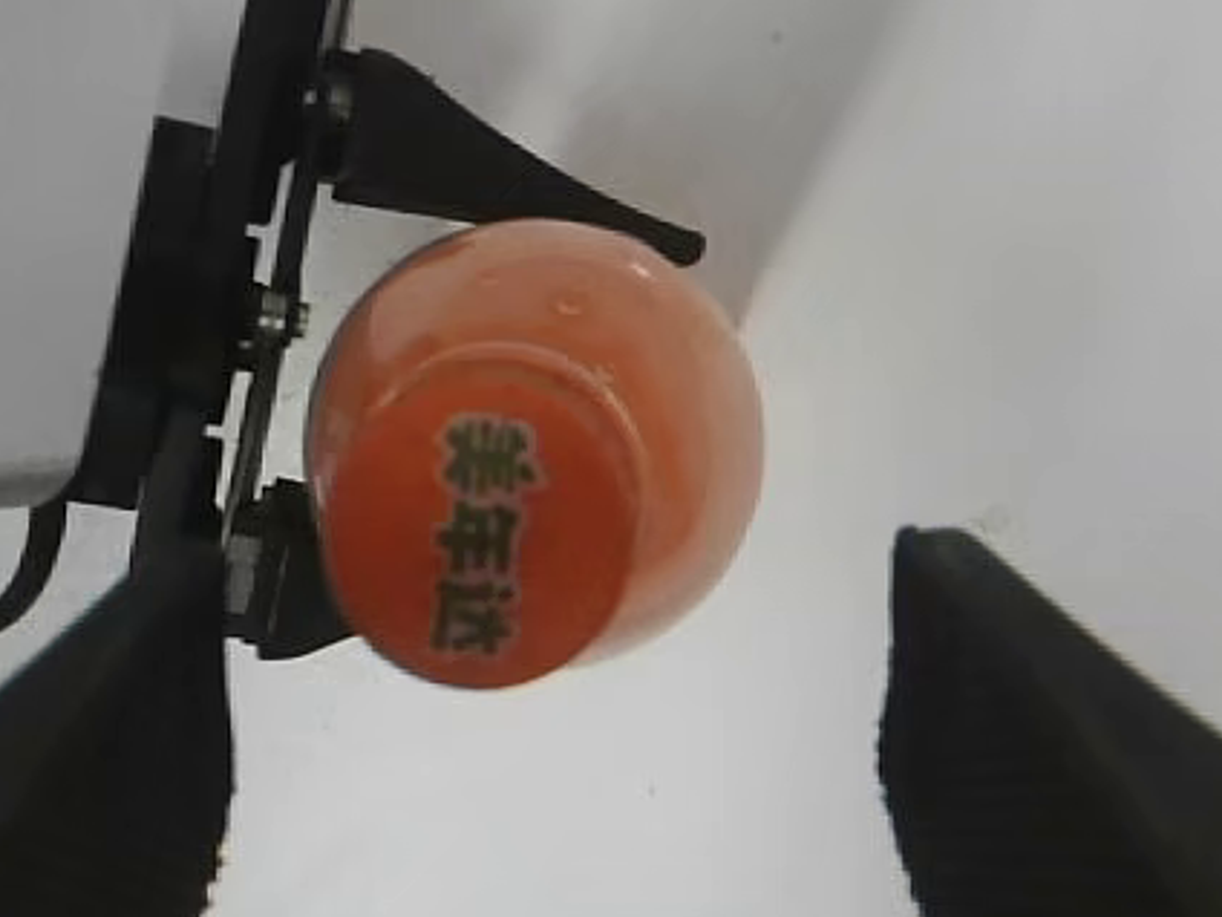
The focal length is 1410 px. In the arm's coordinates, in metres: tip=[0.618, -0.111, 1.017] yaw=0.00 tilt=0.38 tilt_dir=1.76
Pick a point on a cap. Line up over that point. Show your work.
Cap: pixel (488, 532)
Where the gripper would land: (570, 604)
Error right in the picture ≈ -0.008 m
Error up in the picture ≈ 0.007 m
Picture right, in the arm's axes = (cos(yaw), sin(yaw)) = (cos(0.00), sin(0.00)) = (1.000, 0.000)
Picture up, in the arm's axes = (-sin(yaw), cos(yaw)) = (0.000, 1.000)
Move = error right × picture right + error up × picture up = -0.008 × (1.000, 0.000) + 0.007 × (0.000, 1.000) = (-0.008, 0.007) m
Target = tip + move = (0.618, -0.111) + (-0.008, 0.007) = (0.610, -0.104) m
Distance to move = √((-0.008)² + 0.007²) = 0.011 m
Lined up before the move (within 0.02 m)? 0.011 < 0.02, so yes
